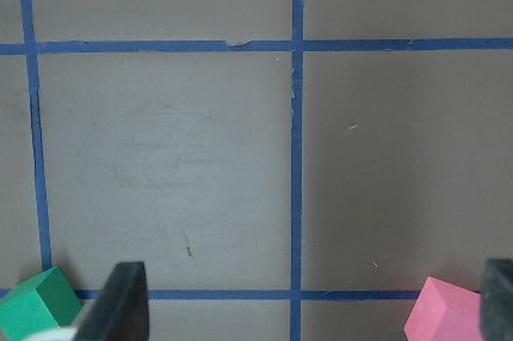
### If the wrist camera were aimed at the pink cube at pixel [443, 329], which way should it pan to aim at the green cube at pixel [42, 304], right or left?
(A) left
(B) right
(A) left

### Were this image turned on its side clockwise, would the pink cube at pixel [443, 329] be shown below or above the green cube at pixel [42, 304]?
(A) below
(B) above
(A) below

